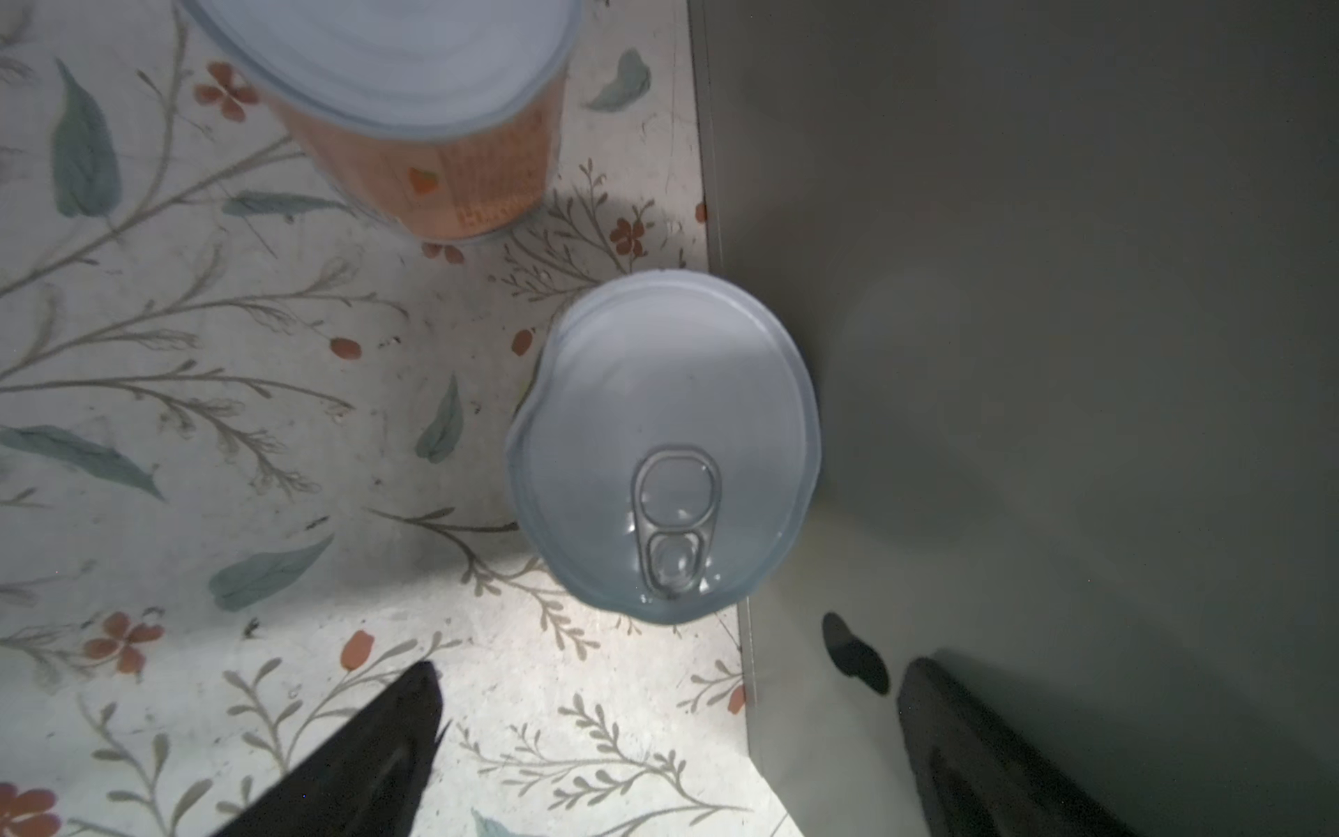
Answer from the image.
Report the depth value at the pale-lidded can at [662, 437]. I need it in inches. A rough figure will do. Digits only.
4
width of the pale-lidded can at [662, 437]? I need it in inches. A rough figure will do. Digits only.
3
